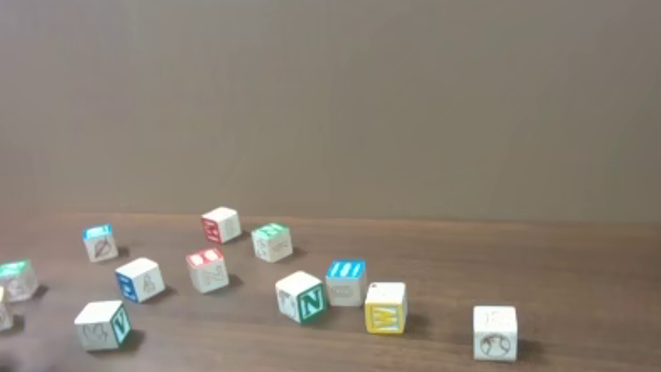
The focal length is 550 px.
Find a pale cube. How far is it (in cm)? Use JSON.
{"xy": [494, 318], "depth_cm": 39.8}
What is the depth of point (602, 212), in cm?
59.7
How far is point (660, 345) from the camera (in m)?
0.402
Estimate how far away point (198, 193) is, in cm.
71.9
